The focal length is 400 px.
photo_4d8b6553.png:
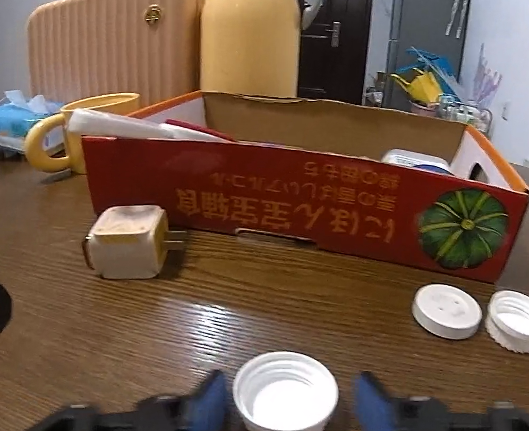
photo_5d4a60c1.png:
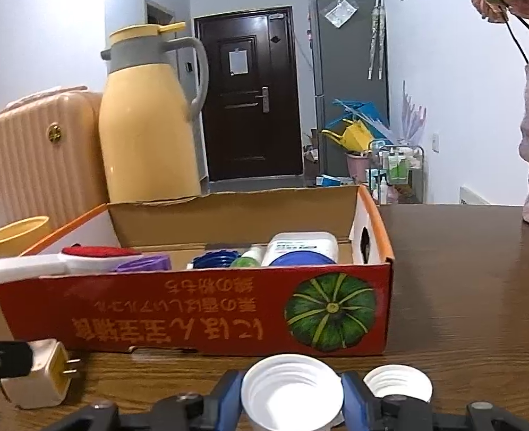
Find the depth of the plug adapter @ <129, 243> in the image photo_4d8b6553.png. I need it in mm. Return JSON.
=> {"result_mm": 228}
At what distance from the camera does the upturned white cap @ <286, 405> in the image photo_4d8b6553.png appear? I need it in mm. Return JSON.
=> {"result_mm": 133}
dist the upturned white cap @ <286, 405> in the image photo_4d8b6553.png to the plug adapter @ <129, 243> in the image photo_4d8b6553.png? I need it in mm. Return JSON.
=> {"result_mm": 141}
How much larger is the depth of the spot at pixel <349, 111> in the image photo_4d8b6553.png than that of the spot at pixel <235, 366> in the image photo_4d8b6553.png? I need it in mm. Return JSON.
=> {"result_mm": 268}
